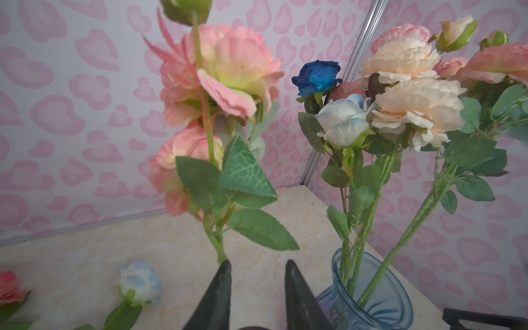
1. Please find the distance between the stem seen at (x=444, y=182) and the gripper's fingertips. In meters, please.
0.274
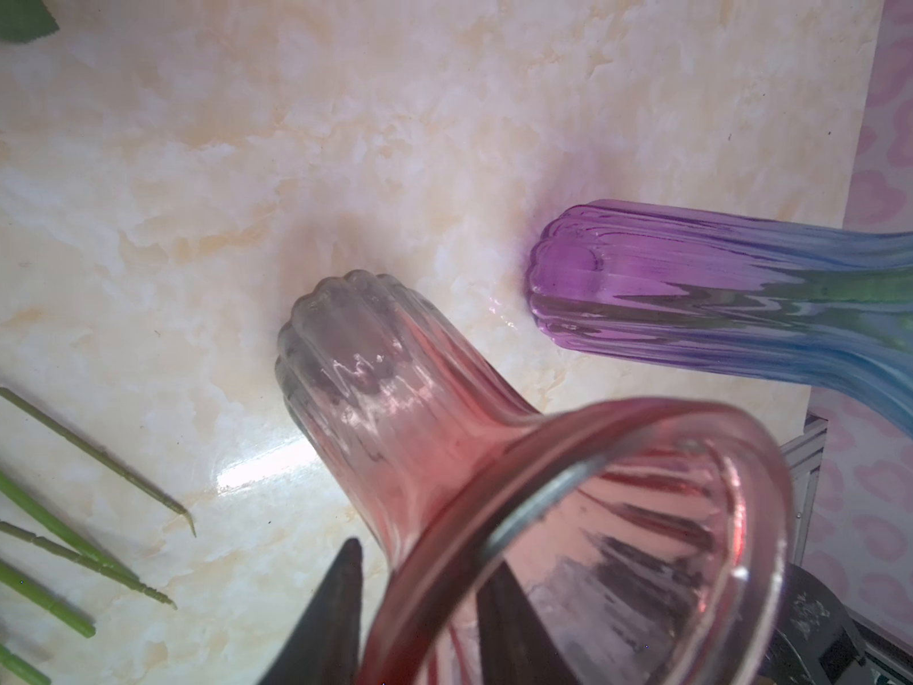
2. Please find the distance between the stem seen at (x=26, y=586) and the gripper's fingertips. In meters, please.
0.266
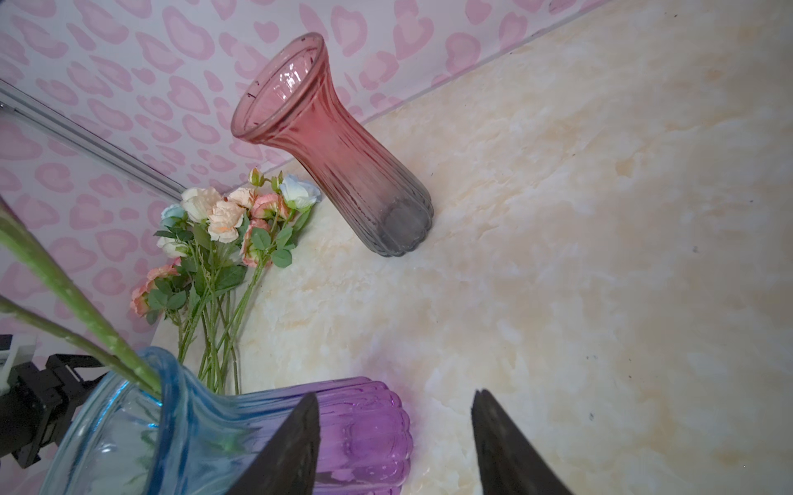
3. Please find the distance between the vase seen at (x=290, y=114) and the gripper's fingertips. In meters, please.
0.185
